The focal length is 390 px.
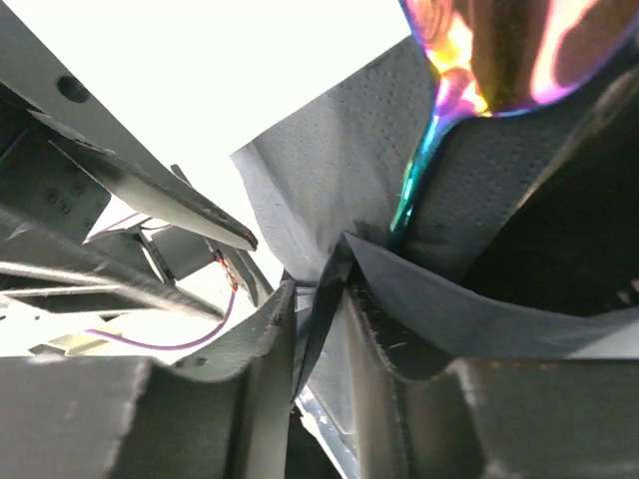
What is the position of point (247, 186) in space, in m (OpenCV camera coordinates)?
(-0.045, -0.033, 0.227)

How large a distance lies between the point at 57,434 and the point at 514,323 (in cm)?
8.0

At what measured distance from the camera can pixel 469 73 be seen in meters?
0.061

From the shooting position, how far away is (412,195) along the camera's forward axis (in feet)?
0.301

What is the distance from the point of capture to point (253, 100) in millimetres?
156

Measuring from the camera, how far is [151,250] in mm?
418

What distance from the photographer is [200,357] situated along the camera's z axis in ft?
0.255

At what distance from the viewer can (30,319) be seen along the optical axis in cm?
36.1

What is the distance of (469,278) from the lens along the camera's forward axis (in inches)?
3.64

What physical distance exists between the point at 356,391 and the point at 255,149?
120 mm

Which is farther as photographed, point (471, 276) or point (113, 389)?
point (471, 276)

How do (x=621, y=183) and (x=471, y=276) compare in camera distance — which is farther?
(x=471, y=276)

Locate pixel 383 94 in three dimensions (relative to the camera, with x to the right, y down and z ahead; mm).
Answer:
(13, -32, 84)

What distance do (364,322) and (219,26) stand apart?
0.404ft

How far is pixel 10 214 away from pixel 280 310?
0.086m

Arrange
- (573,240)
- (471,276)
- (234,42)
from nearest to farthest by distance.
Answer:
(573,240), (471,276), (234,42)

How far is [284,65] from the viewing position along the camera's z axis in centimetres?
11.8
